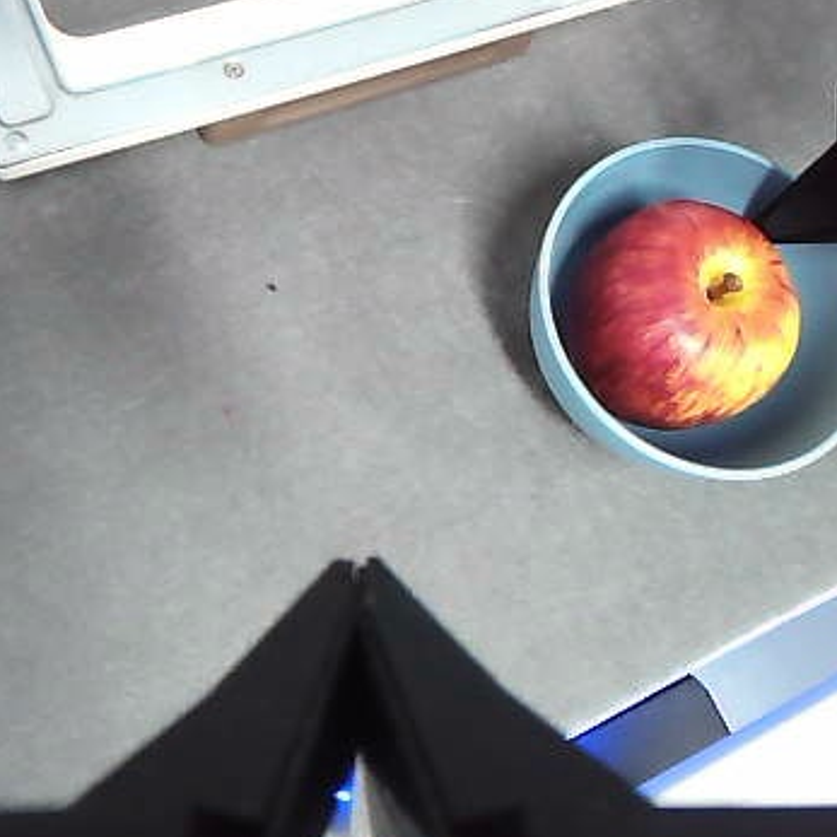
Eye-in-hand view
Prompt: Which side edge of the image, left or right, would the apple reach first if pushed sideways along the shortest route out?
Response: right

Prompt: If someone blew on the apple from the side facing away from the middle of the photo, which way would it drift in the image, left or right?
Response: left

Prompt: To lose sight of the bowl @ (816,401) as quickly as possible by panning, which way should the camera go, right or left?
Response: left

